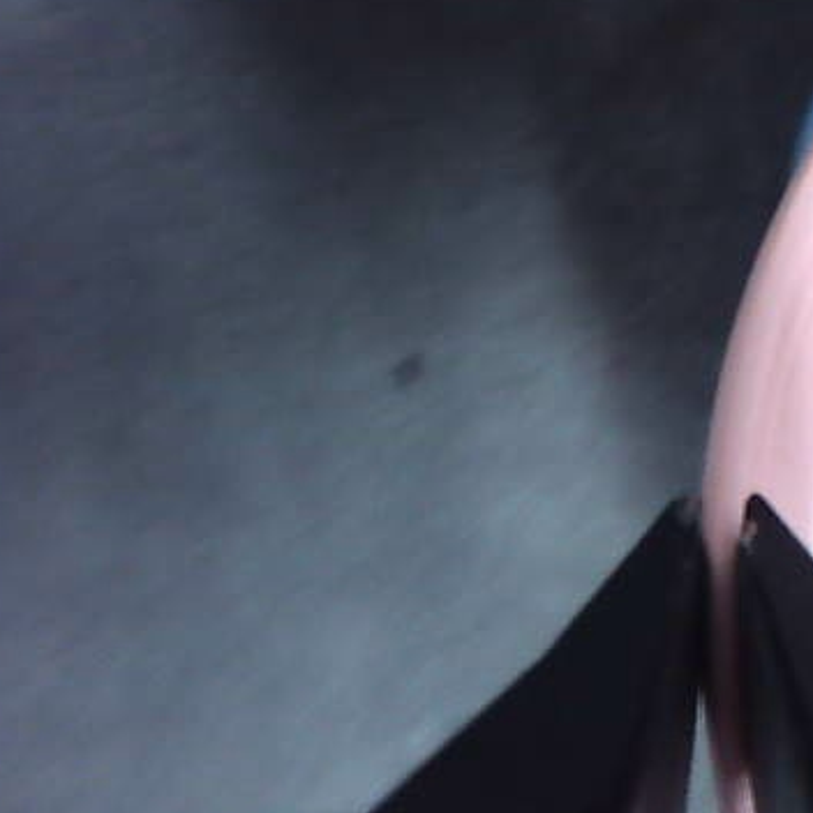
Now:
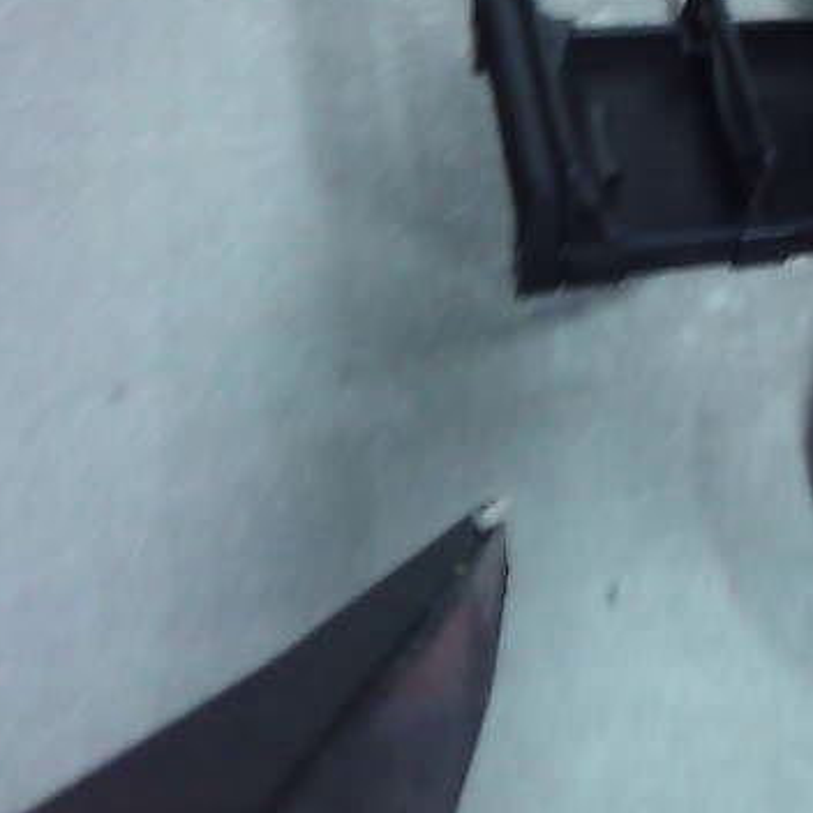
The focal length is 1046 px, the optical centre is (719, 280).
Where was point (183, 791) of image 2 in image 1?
on the gripper
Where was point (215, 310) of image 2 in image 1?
out of view
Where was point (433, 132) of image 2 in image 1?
out of view
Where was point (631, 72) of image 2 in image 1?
out of view
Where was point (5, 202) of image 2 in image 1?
out of view
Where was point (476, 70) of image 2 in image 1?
out of view
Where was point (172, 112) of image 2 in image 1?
out of view
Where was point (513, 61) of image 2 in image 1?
out of view
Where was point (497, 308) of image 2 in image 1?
out of view
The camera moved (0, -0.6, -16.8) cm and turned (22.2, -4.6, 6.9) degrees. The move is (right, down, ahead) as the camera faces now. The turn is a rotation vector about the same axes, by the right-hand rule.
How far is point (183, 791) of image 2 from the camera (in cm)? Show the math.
Match in image 1: it moves with the camera, so can't triangulate
Estimated depth: about 7.0 cm
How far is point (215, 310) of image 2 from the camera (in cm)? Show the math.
Match in image 1: out of view, so can't triangulate
Estimated depth: about 37.6 cm
